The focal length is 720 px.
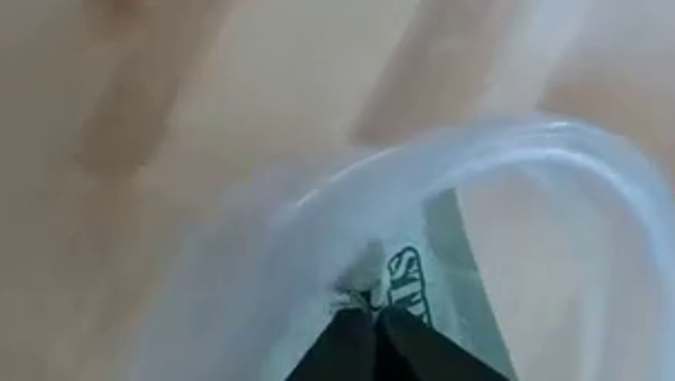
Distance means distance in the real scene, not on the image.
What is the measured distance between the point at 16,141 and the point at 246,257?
4.8cm

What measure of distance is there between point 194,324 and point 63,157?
0.138ft

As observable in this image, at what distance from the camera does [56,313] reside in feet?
0.396

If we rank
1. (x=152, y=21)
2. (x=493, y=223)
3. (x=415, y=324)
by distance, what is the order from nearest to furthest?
(x=415, y=324) → (x=152, y=21) → (x=493, y=223)

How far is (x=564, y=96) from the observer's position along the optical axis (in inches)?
7.50

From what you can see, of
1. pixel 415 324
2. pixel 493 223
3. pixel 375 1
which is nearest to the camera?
pixel 415 324

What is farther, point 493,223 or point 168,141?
point 493,223

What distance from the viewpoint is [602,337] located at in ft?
0.674

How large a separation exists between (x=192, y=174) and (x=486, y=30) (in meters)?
0.079

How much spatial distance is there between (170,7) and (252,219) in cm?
4.3

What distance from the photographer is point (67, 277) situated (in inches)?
4.75

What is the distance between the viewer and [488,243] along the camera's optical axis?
182 mm

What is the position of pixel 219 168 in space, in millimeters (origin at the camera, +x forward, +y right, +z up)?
(134, -22, 4)

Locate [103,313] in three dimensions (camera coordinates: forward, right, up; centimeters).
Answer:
(12.6, -4.2, -2.2)

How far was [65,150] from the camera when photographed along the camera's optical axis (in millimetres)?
116

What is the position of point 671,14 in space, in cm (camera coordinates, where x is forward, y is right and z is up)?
(21.1, 9.5, 5.0)

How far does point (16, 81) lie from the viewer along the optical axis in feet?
0.357

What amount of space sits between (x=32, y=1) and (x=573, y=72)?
136 millimetres

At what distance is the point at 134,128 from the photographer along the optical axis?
122mm

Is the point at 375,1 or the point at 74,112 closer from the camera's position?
the point at 74,112

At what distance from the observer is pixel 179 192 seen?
130 millimetres

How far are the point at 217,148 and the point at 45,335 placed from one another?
44 mm

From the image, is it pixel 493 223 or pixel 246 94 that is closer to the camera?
pixel 246 94
